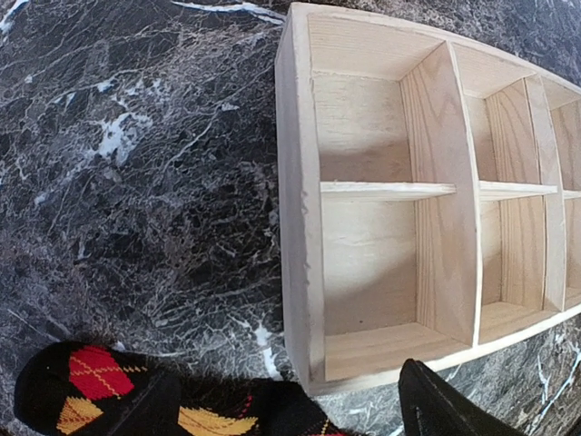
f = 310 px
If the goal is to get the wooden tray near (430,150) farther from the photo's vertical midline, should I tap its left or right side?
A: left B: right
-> A
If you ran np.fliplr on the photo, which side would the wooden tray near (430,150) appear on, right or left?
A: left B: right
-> A
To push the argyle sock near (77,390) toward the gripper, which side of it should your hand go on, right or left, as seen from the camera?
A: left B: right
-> A
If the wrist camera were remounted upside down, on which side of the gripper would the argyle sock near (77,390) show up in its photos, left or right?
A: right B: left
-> A
